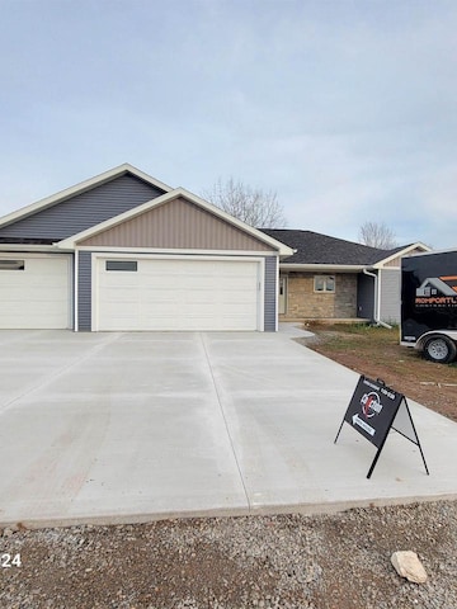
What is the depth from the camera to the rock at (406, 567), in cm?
195.2
